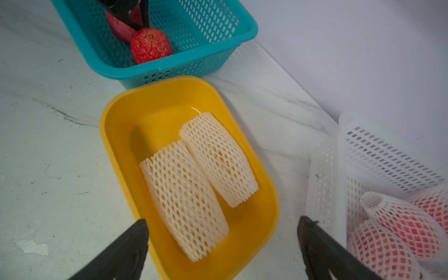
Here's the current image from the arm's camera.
Alignment to the yellow tray located at x=121, y=125, two components please: lateral and vertical.
(a) right 143 millimeters, up 1 millimeter (b) left 143 millimeters, up 1 millimeter
b
From this vantage point, how far off is the yellow tray located at x=121, y=125?
(a) 82 millimeters (b) 50 millimeters (c) 223 millimeters (d) 135 millimeters
c
